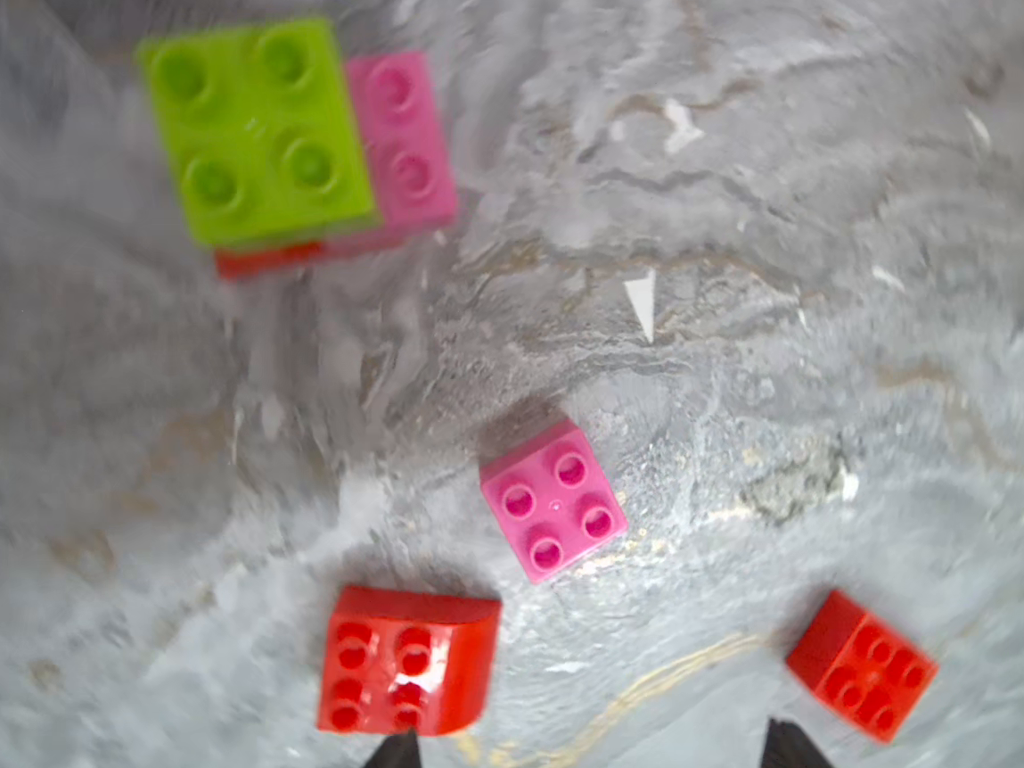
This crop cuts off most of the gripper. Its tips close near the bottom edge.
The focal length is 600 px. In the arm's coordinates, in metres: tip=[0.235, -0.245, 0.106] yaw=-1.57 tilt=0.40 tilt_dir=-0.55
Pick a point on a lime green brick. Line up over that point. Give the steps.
Lime green brick: at (257, 129)
Spot straight below the gripper: (537, 575)
Offset right in the image ≈ -0.053 m
Offset up in the image ≈ 0.094 m
Image right, in the arm's axes = (cos(yaw), sin(yaw)) = (cos(-1.57), sin(-1.57)) = (0.001, -1.000)
Image up, in the arm's axes = (-sin(yaw), cos(yaw)) = (1.000, 0.001)
Move = offset right × image right + offset up × image up = -0.053 × (0.001, -1.000) + 0.094 × (1.000, 0.001) = (0.094, 0.053) m
Goal = tip + move = (0.235, -0.245) + (0.094, 0.053) = (0.329, -0.192) m
Length of the move = √(0.094² + 0.053²) = 0.108 m
Lined up already (within 0.02 m)? 0.108 ≥ 0.02, so no
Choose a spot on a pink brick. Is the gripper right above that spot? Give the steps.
Pink brick: at (552, 499)
Spot straight below the gripper: (537, 575)
Offset right in the image ≈ 0.005 m
Offset up in the image ≈ 0.019 m
Image right, in the arm's axes = (cos(yaw), sin(yaw)) = (cos(-1.57), sin(-1.57)) = (0.001, -1.000)
Image up, in the arm's axes = (-sin(yaw), cos(yaw)) = (1.000, 0.001)
Move = offset right × image right + offset up × image up = 0.005 × (0.001, -1.000) + 0.019 × (1.000, 0.001) = (0.019, -0.005) m
Goal = tip + move = (0.235, -0.245) + (0.019, -0.005) = (0.254, -0.250) m
Length of the move = √(0.019² + (-0.005)²) = 0.01965 m
Lined up (within 0.02 m)? 0.01965 < 0.02, so yes
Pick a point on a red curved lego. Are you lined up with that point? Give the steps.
Red curved lego: at (405, 662)
Spot straight below the gripper: (537, 575)
Offset right in the image ≈ -0.035 m
Offset up in the image ≈ -0.020 m
Image right, in the arm's axes = (cos(yaw), sin(yaw)) = (cos(-1.57), sin(-1.57)) = (0.001, -1.000)
Image up, in the arm's axes = (-sin(yaw), cos(yaw)) = (1.000, 0.001)
Move = offset right × image right + offset up × image up = -0.035 × (0.001, -1.000) + (-0.020) × (1.000, 0.001) = (-0.020, 0.035) m
Goal = tip + move = (0.235, -0.245) + (-0.020, 0.035) = (0.215, -0.210) m
Length of the move = √((-0.020)² + 0.035²) = 0.040 m
Lined up (within 0.02 m)? 0.040 ≥ 0.02, so no
